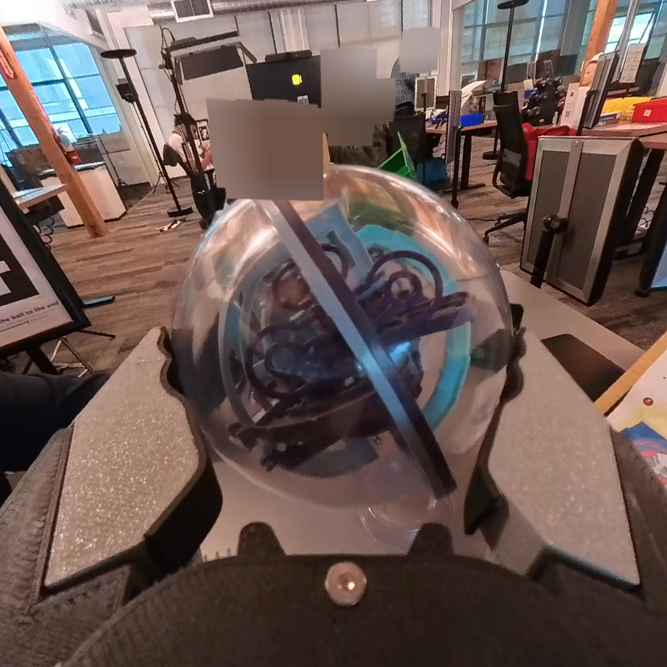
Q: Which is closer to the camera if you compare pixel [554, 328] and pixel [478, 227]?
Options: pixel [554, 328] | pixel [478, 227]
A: pixel [554, 328]
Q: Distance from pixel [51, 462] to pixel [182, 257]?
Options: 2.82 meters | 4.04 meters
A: 4.04 meters
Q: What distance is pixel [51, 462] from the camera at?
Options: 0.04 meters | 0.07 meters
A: 0.07 meters
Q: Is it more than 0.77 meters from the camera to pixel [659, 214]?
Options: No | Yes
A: No
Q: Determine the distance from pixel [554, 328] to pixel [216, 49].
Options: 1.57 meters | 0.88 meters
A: 1.57 meters
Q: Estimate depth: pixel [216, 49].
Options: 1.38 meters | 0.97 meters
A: 1.38 meters
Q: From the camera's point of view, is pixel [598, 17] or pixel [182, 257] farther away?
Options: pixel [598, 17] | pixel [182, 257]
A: pixel [598, 17]
